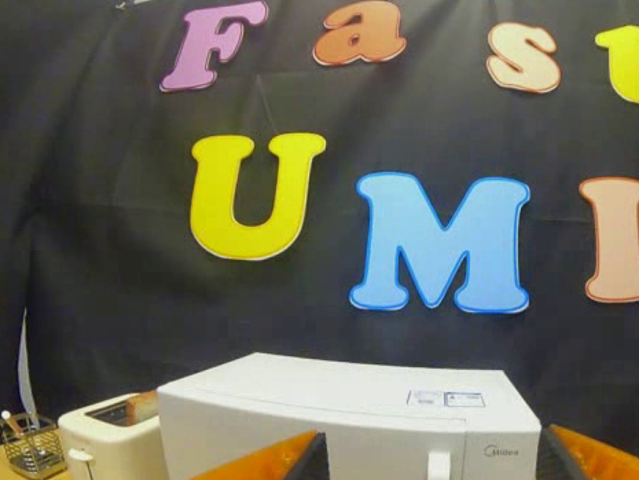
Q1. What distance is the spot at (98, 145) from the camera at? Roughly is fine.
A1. 101 centimeters

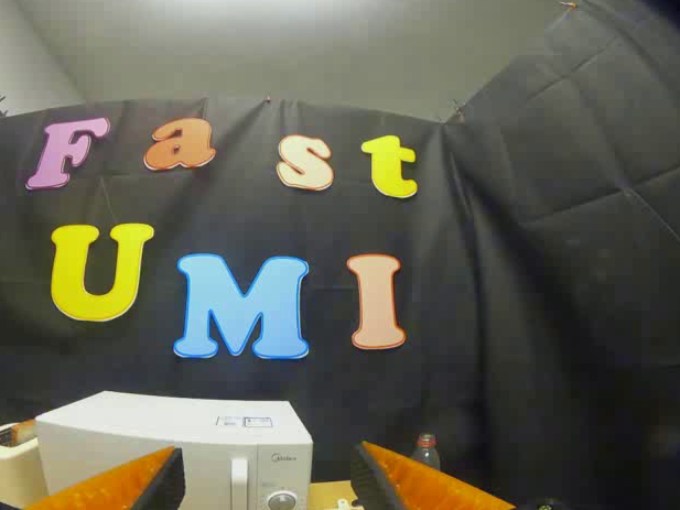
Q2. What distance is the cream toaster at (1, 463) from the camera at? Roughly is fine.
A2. 25 centimeters

